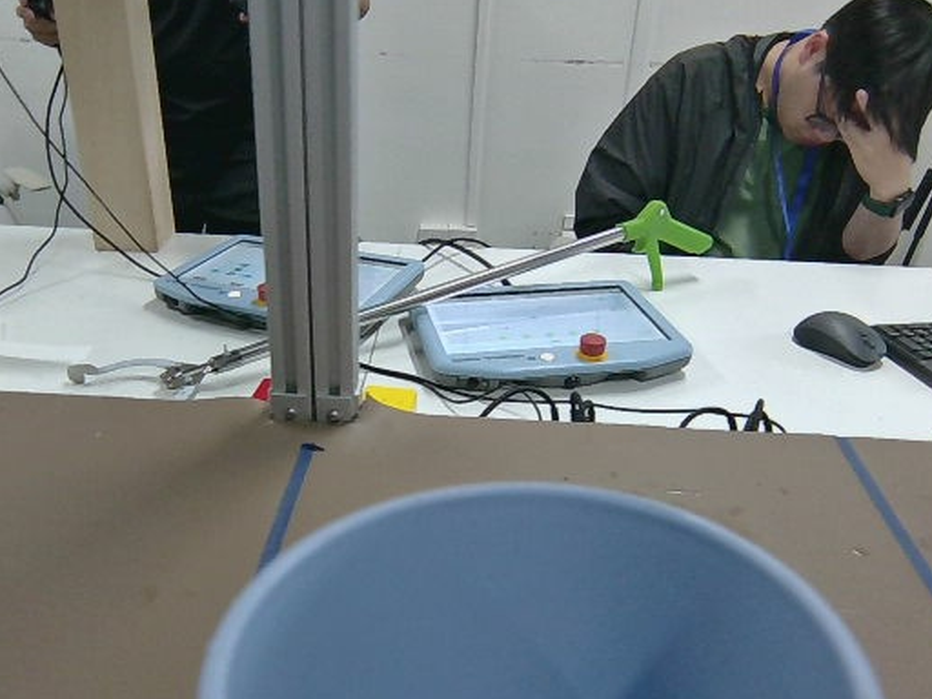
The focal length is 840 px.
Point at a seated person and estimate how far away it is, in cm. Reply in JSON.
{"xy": [796, 141], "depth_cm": 140.1}
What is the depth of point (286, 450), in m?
0.599
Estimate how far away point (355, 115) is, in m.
0.528
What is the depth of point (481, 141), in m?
2.375
